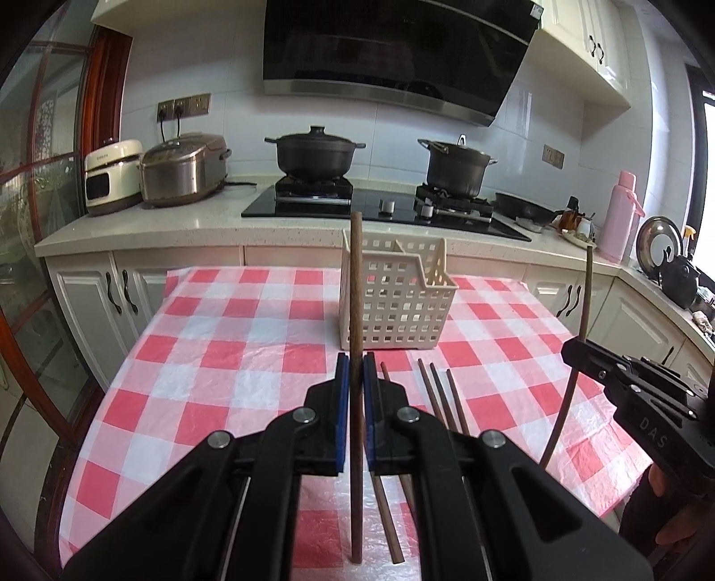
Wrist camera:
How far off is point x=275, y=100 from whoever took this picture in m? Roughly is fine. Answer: Approx. 0.83 meters.
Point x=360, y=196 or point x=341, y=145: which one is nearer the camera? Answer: Point x=341, y=145.
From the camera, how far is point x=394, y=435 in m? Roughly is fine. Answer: Approx. 0.07 meters.
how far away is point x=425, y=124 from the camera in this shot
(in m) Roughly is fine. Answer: Approx. 0.96 meters.
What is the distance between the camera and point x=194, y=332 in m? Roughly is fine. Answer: Approx. 0.36 meters.
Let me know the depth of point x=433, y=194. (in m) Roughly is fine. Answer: Approx. 0.78 meters.
